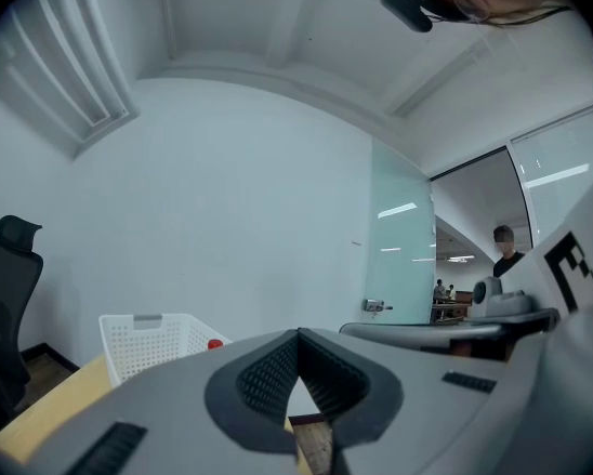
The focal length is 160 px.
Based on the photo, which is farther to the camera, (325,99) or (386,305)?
(325,99)

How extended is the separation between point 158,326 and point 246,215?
72.5cm

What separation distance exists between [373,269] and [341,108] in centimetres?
186.5

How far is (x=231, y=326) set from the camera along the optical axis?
2.669 feet

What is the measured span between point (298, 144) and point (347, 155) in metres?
0.443

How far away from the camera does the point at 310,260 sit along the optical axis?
1028 millimetres

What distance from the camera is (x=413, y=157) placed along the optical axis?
1758mm

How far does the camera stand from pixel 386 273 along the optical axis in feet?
3.719

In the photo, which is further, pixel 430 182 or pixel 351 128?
pixel 430 182

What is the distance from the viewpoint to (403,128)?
1979mm

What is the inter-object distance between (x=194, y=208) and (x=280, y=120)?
36.52 inches

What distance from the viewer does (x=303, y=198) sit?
108.6 centimetres

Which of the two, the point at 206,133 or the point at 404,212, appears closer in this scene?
the point at 206,133

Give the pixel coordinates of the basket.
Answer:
(153, 345)

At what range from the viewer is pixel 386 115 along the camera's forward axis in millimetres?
1894

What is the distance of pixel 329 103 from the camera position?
1621mm

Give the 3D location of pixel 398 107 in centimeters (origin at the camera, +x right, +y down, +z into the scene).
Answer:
(148.2, -192.6, 183.1)

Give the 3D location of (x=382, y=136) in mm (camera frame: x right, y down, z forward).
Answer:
(1089, -1298, 1788)

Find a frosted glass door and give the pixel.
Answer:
[399, 258]
